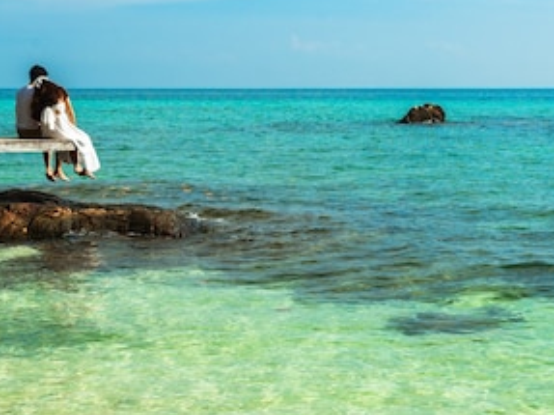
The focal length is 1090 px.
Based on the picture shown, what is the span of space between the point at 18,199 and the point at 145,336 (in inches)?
339

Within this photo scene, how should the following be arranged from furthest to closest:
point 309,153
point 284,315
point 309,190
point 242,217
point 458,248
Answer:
point 309,153
point 309,190
point 242,217
point 458,248
point 284,315

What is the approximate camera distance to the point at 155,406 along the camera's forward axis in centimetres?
845

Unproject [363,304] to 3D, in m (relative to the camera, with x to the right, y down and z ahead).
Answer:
(0.99, 1.10, 12.44)

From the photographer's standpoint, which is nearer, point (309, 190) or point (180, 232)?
point (180, 232)

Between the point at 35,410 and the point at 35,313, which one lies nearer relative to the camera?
the point at 35,410

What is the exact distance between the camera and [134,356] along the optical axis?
10.1 metres

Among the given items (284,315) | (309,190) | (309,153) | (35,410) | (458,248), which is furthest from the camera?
(309,153)

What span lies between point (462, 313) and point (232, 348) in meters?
2.93

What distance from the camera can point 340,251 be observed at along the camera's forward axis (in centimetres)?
1634

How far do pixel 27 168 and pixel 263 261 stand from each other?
20531 millimetres

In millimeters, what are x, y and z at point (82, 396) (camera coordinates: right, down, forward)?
(-1560, 1514, 8722)

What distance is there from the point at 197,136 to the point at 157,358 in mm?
43395

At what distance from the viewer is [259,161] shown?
117ft

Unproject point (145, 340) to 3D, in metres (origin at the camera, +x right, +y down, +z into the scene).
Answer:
(-1.28, 1.30, 10.68)

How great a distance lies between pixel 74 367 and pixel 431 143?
37796 mm

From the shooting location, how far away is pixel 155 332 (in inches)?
434

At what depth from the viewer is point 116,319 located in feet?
38.3

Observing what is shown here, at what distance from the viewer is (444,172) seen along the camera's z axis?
31205 mm

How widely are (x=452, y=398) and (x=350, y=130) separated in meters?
52.7

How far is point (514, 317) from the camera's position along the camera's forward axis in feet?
38.5

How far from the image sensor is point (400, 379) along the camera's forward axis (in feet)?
30.4

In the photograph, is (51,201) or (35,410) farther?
(51,201)
